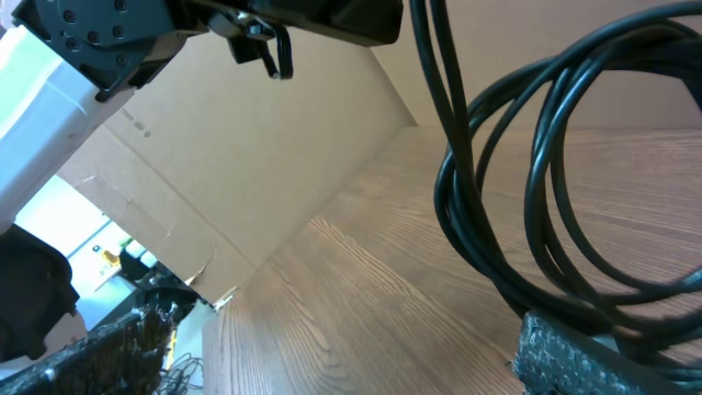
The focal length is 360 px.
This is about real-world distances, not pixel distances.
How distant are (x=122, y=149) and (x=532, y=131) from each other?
0.863 meters

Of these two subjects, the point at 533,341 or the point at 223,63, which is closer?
the point at 533,341

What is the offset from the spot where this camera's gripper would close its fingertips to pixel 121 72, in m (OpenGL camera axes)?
(-0.129, 0.105, -0.106)

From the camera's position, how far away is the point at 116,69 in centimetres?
20.0

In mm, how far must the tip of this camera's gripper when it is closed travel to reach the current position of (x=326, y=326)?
560

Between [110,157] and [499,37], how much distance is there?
82.8cm

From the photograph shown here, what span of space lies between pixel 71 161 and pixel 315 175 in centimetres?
55.6

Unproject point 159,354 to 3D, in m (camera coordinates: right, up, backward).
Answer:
(-0.050, -0.042, -0.093)

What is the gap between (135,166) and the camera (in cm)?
81.3

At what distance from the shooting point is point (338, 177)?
3.354 feet

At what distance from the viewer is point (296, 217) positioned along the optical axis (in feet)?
3.270

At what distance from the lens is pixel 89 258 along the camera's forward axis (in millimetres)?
3136

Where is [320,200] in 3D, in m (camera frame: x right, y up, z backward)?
(-0.077, -0.012, -1.015)

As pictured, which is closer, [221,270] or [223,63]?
[223,63]

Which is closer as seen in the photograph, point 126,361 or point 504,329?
point 126,361

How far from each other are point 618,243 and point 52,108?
21.02 inches

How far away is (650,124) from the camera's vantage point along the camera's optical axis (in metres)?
0.492

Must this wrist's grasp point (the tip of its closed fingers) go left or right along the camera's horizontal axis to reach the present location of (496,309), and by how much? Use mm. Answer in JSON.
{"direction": "right", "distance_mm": 184}

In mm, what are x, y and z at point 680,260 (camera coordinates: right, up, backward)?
(332, -65, -353)

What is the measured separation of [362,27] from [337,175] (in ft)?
2.852

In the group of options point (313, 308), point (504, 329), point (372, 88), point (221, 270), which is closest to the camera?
point (504, 329)

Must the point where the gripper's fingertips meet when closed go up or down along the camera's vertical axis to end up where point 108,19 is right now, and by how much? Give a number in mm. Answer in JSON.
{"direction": "up", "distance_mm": 128}

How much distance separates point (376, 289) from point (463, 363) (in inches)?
8.55

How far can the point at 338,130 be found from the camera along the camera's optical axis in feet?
3.256

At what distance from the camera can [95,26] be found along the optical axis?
7.38 inches

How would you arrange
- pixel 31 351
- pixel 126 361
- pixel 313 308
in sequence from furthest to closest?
pixel 313 308
pixel 31 351
pixel 126 361

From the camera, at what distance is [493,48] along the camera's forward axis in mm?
613
